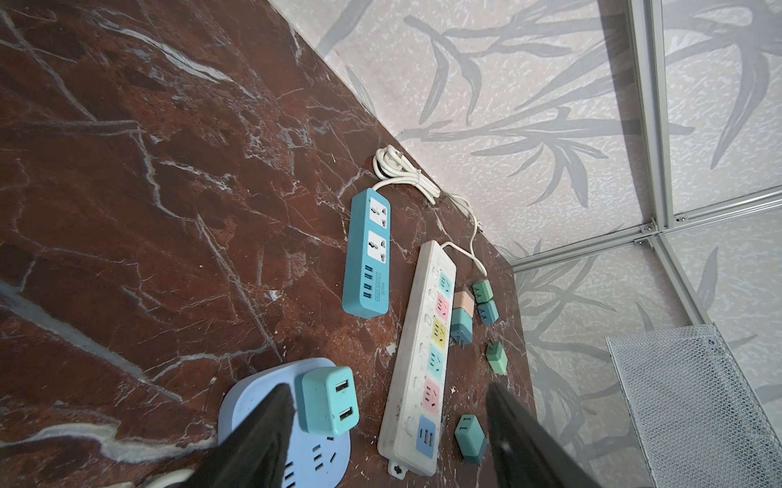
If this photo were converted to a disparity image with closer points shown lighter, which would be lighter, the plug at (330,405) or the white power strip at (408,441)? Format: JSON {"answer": "the plug"}
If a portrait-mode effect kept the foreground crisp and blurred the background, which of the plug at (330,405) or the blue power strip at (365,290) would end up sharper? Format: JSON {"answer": "the plug"}
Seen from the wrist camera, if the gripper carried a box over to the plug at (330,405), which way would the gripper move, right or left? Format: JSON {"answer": "left"}
